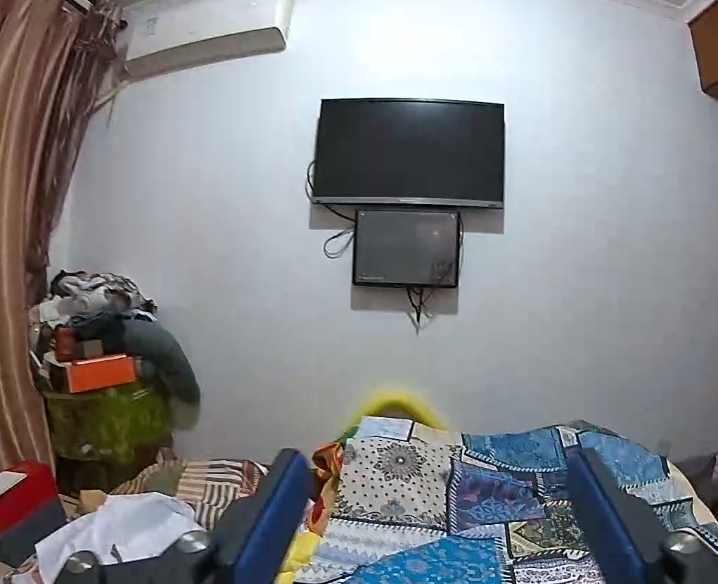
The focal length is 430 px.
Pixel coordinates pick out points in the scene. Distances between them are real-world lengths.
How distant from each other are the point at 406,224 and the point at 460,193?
0.242 metres

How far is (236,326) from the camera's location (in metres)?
1.796

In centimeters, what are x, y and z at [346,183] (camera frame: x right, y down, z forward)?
(-5.8, -42.0, 165.5)

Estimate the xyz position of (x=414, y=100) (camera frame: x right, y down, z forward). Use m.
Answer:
(0.194, -0.776, 1.622)

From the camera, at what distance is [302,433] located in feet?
5.804

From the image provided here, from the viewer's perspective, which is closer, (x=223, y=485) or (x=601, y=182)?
(x=223, y=485)

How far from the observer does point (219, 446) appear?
1817mm

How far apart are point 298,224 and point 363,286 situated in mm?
374

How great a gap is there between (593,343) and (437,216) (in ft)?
2.754

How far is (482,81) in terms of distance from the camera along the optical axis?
1.655 metres

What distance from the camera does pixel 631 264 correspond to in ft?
5.163

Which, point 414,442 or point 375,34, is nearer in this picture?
point 414,442

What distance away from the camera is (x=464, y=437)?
3.465 feet

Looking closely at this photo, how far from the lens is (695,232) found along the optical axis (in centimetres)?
152.4

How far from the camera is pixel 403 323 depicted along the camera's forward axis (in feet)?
5.601

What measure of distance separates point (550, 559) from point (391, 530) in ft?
1.035

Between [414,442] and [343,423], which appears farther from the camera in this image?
[343,423]

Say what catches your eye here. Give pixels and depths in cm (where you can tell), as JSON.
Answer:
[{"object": "orange box", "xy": [99, 373], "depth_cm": 135.9}, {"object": "red box", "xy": [12, 501]}, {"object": "patchwork bedspread", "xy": [430, 580], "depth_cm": 47.1}, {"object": "wall TV", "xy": [408, 151], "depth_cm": 162.3}]
